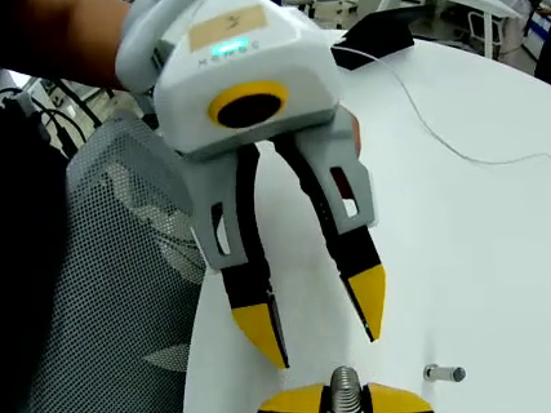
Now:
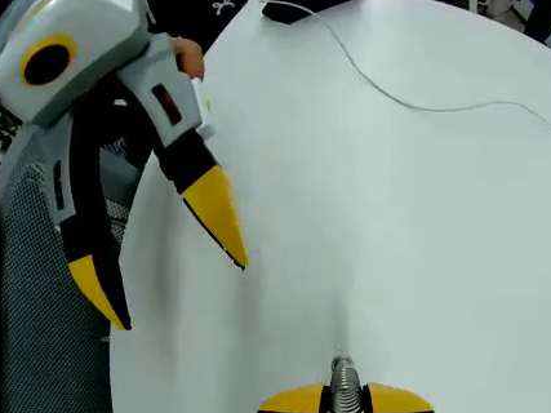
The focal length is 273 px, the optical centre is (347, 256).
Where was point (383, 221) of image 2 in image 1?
[458, 252]
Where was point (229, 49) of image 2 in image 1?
hidden
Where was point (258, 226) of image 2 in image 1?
hidden
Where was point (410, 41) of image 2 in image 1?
[458, 94]
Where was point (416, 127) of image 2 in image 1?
[474, 174]
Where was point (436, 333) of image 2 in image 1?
[499, 342]
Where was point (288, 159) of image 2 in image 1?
[377, 196]
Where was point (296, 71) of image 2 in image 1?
[369, 116]
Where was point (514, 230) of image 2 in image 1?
[550, 260]
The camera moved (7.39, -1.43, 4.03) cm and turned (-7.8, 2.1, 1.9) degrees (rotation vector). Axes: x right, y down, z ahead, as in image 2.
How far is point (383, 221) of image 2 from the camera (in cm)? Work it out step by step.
In image 1: (458, 252)
Lens distortion: too large to triangulate
Estimated depth ≈ 22.8 cm
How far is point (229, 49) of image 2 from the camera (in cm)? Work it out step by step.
In image 1: hidden, so can't triangulate
Estimated depth ≈ 28.2 cm
